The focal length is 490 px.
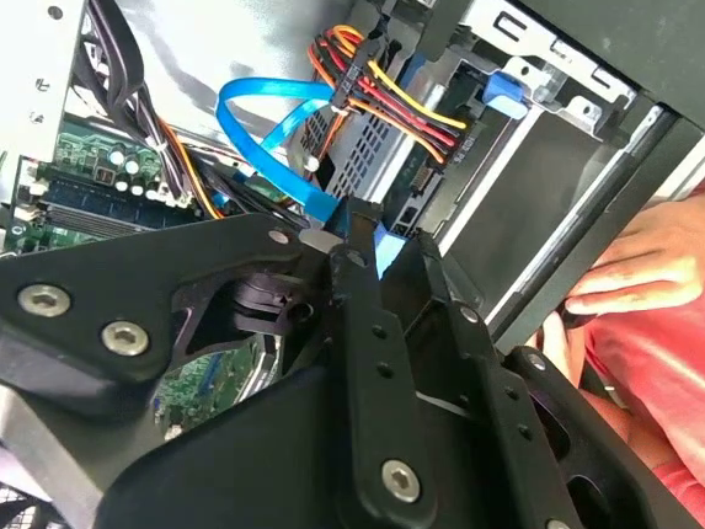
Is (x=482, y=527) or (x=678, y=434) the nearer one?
(x=482, y=527)

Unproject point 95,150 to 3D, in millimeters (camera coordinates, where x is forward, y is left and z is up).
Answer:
(289, 153, 68)

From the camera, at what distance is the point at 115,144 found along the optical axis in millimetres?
290

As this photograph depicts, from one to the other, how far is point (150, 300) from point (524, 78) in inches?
6.20

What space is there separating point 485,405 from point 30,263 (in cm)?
7.7

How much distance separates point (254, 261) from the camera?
9.9cm

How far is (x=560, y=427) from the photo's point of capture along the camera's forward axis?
0.10 m

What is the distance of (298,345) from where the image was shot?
11.1 centimetres

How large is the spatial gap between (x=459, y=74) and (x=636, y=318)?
23.87 inches

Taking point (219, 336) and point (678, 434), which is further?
point (678, 434)

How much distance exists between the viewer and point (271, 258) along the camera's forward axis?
0.10m

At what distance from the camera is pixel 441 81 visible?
18.7 centimetres

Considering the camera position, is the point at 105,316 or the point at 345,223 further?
the point at 345,223

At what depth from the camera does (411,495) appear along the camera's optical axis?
61 mm

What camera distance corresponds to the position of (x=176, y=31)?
28.0 cm

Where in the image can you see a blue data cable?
[282, 129]

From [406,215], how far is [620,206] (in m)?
0.09

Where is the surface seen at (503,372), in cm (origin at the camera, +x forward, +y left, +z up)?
(9.7, -3.0, -2.1)
